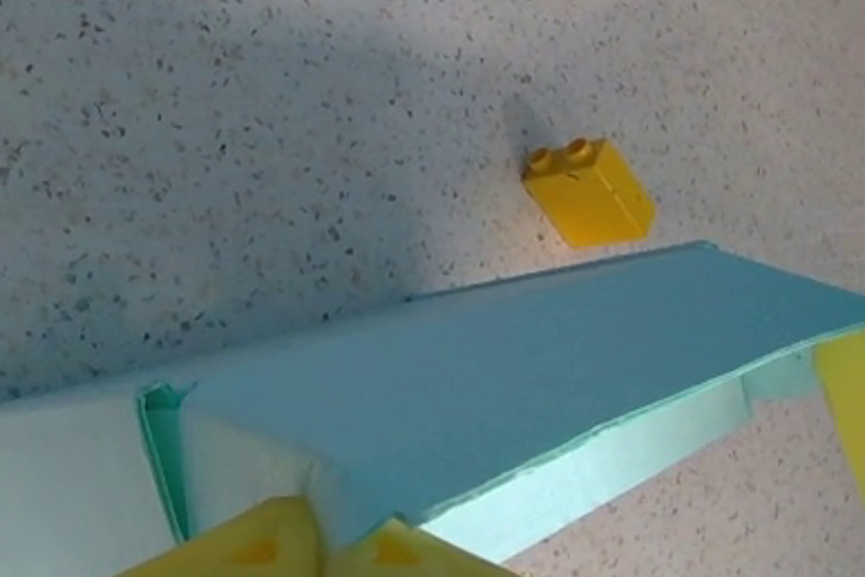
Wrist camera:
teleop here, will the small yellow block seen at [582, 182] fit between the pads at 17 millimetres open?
No

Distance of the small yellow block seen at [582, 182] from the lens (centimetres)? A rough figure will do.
I'd estimate 31 centimetres.

